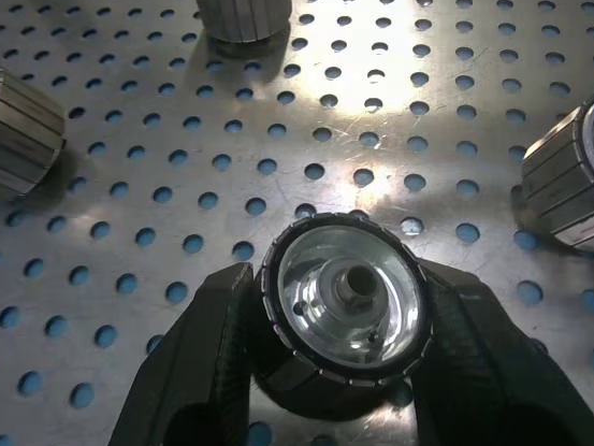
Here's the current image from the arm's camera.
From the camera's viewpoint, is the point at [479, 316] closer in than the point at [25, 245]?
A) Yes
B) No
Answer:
A) Yes
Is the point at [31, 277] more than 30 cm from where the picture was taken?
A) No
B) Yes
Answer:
A) No
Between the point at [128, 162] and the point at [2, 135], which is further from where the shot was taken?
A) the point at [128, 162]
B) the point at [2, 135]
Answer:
A) the point at [128, 162]
